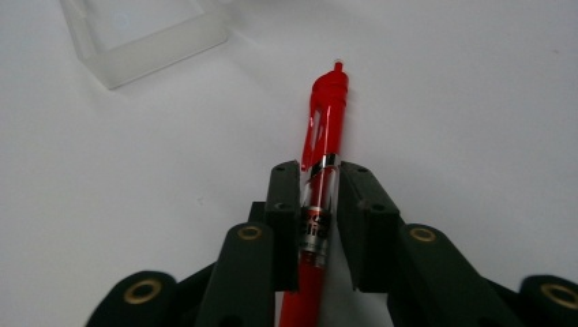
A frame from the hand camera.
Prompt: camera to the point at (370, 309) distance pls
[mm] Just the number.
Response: 97

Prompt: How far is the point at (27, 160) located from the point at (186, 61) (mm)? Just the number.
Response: 86

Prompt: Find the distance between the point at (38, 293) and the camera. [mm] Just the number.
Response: 105

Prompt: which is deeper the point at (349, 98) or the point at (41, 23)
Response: point at (41, 23)

